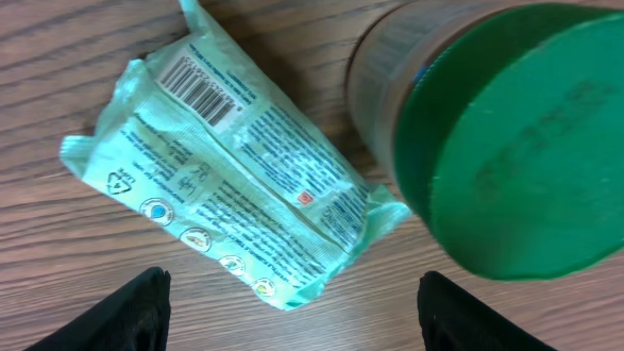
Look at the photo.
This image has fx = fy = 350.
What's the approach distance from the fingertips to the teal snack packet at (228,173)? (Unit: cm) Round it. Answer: Approx. 4 centimetres
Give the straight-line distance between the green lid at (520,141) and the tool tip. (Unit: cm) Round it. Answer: Approx. 6 centimetres
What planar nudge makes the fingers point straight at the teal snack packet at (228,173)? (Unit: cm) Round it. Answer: 3 centimetres left, 1 centimetre up
